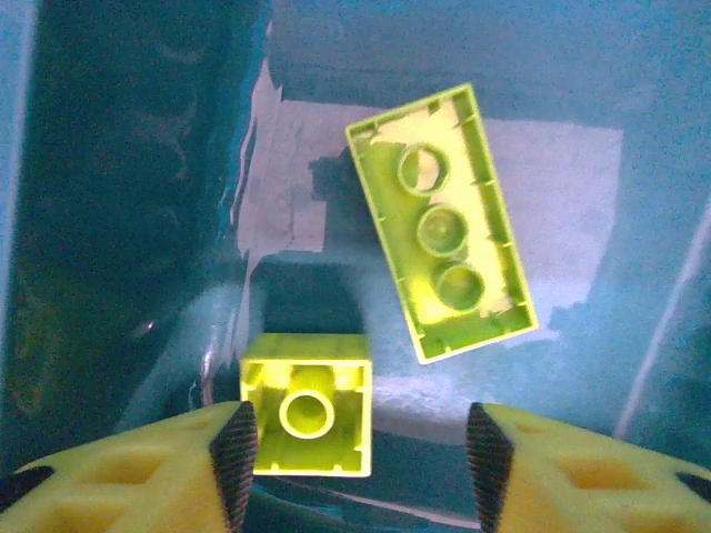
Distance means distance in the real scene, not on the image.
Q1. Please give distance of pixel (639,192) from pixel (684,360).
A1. Close to 5.1 centimeters.

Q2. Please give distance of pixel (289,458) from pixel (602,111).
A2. Close to 12.5 centimeters.

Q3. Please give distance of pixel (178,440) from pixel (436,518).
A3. Close to 10.0 centimeters.

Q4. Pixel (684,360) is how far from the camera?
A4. The depth is 12.4 centimeters.

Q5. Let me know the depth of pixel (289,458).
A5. Looks like 11.3 centimeters.

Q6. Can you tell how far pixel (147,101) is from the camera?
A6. It's 7.9 centimeters away.

